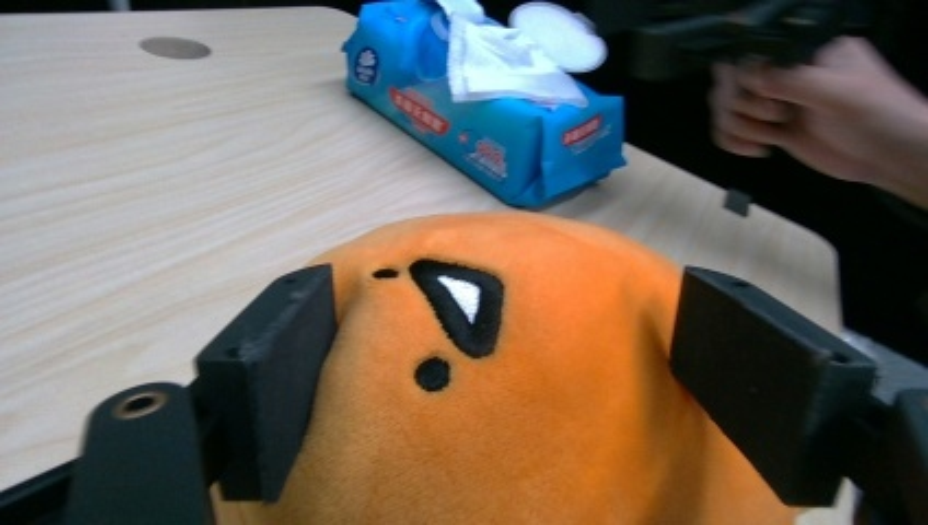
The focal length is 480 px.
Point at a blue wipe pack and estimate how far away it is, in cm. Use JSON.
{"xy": [537, 149], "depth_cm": 29.2}
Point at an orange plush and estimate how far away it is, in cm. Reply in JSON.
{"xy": [506, 414], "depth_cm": 8.0}
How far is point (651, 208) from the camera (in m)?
0.367
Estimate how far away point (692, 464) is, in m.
0.087
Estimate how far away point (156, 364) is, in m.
0.171
